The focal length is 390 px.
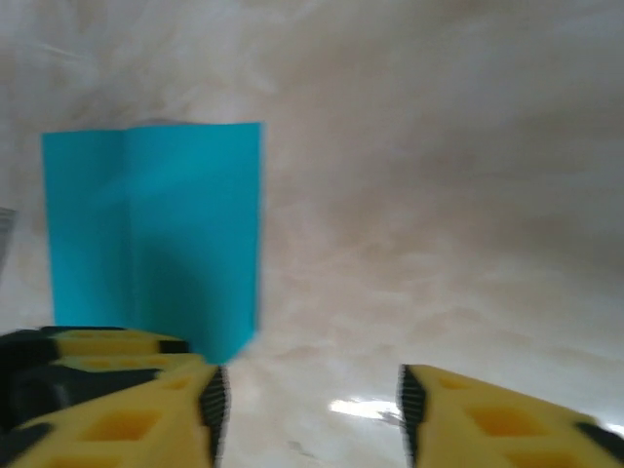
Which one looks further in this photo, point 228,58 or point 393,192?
point 228,58

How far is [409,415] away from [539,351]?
0.061 meters

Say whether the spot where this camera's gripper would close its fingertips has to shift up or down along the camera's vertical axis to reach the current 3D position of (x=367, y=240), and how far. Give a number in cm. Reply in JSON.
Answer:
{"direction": "up", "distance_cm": 3.4}

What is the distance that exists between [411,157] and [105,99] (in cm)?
18.4

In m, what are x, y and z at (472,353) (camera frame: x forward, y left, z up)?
(0.133, -0.056, -0.040)

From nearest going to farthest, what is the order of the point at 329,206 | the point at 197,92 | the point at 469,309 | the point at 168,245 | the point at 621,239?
1. the point at 621,239
2. the point at 469,309
3. the point at 329,206
4. the point at 197,92
5. the point at 168,245

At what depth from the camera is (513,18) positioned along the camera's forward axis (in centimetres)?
11.5

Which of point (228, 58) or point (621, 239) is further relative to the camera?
point (228, 58)

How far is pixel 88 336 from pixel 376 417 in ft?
0.465

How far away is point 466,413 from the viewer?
6.8 cm

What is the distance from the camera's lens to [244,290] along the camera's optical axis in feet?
0.601

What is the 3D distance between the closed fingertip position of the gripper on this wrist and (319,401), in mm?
84

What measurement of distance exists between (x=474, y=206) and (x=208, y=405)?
0.100 meters

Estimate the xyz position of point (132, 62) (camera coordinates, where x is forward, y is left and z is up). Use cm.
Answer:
(20.5, 9.7, 9.5)

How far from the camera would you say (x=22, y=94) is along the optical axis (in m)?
0.267

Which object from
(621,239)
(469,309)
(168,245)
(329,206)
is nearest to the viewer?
(621,239)

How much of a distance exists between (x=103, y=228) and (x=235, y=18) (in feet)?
0.488

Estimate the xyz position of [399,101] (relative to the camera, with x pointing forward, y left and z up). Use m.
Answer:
(0.136, -0.031, 0.048)

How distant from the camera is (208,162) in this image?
185 mm

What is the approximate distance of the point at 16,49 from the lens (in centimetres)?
26.4

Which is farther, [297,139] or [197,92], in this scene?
[197,92]

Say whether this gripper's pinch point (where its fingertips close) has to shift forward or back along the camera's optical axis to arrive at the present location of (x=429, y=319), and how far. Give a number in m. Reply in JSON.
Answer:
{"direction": "forward", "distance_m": 0.046}

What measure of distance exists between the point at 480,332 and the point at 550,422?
7.0 centimetres

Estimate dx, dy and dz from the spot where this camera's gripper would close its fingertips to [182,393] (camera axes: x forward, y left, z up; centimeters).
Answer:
(-1.8, 2.6, 0.5)

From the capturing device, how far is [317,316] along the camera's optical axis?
0.539 feet

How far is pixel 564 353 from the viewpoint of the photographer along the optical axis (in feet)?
0.390

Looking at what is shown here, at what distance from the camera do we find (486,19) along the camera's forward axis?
0.390ft
